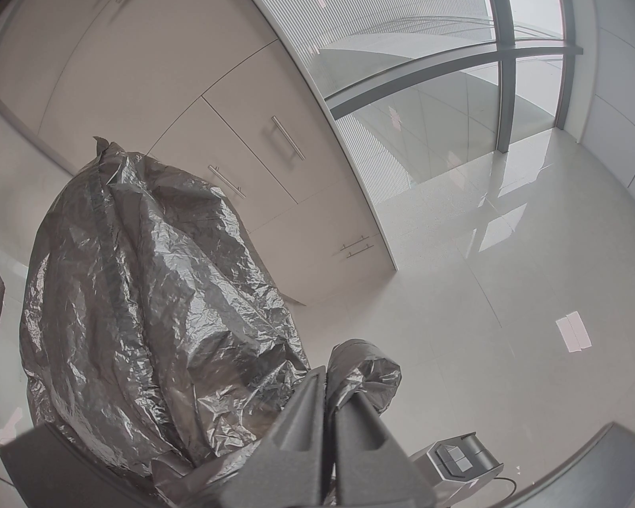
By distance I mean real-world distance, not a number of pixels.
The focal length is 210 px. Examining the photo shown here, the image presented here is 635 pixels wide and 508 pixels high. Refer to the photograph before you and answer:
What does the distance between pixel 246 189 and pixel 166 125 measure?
0.303 m

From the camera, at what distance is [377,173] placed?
1290 millimetres

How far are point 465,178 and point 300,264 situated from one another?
1365mm

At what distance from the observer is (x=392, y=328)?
109.4 centimetres

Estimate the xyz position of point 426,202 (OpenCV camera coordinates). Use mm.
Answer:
(783, -384, 1358)

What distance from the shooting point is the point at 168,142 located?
0.451 metres

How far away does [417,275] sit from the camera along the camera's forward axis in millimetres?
1162

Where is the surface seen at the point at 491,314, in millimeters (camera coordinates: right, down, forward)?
(925, 313, 848)

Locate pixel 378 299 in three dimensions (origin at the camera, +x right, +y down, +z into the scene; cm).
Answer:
(37.9, 28.2, 121.6)

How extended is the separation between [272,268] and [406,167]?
110.2 cm

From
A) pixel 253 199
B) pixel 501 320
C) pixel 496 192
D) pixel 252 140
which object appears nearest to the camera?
pixel 252 140

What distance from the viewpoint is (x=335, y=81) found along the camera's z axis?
84.4cm

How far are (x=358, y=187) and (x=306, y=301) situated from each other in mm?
913

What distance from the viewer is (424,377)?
883 millimetres

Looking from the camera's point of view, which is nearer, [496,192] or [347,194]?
[347,194]

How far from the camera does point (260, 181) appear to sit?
2.040 feet

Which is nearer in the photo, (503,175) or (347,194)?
(347,194)

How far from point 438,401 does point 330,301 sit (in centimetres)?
89.9

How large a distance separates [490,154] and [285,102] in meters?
1.725

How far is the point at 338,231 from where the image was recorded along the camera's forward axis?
87.5 centimetres

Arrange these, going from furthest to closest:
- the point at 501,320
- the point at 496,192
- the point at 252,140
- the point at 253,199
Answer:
the point at 496,192, the point at 501,320, the point at 253,199, the point at 252,140

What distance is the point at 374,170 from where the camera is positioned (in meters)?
1.260
